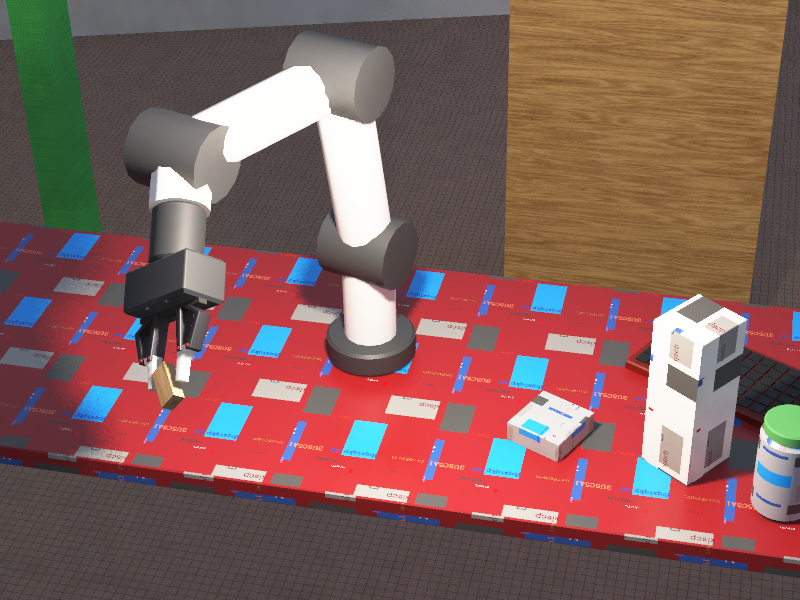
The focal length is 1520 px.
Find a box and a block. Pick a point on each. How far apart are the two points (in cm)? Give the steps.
Box: pixel (693, 388), depth ≈ 175.2 cm
Block: pixel (167, 386), depth ≈ 164.5 cm
Offset in the image plane ≈ 59.1 cm
Depth offset = 175.2 - 164.5 = 10.7 cm
Distance = √(offset in the image plane² + depth offset²) = √(59.1² + 10.7²) = 60.1 cm
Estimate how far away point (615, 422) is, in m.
1.936
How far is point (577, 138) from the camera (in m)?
3.369
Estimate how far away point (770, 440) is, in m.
1.726
